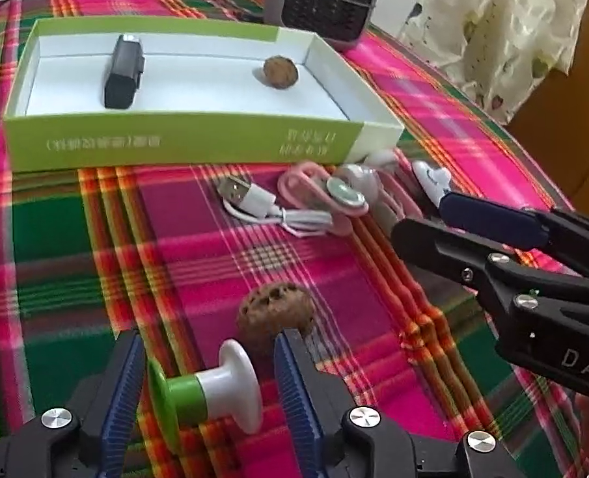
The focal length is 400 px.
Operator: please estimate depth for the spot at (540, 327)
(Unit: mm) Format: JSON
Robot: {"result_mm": 96}
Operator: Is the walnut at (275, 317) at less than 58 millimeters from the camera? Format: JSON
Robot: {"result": false}
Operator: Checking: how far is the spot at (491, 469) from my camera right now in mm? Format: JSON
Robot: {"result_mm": 64}
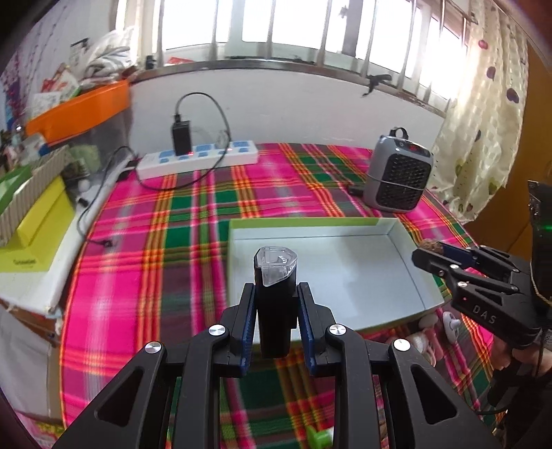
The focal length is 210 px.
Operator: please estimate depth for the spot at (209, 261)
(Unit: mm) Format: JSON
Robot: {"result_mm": 244}
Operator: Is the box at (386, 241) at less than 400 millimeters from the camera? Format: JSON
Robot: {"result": true}
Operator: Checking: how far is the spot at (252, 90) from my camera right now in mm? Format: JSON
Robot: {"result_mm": 447}
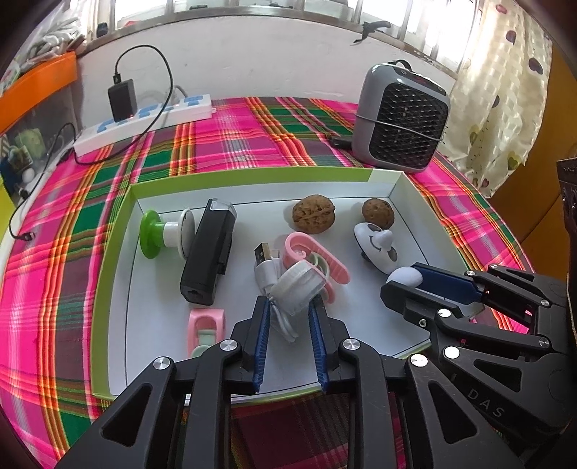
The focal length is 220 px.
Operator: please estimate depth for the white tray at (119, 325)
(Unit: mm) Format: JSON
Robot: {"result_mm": 99}
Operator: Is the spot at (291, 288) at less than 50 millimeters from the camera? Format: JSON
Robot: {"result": false}
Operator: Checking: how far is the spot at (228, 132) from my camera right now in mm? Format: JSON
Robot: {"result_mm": 264}
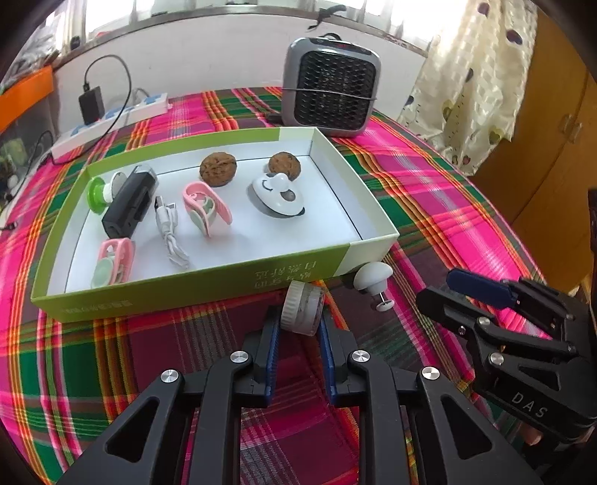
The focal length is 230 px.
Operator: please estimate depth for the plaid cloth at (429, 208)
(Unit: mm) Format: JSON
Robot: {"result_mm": 216}
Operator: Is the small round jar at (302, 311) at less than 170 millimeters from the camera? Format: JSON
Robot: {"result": true}
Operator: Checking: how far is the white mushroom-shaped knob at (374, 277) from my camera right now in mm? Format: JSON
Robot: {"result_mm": 129}
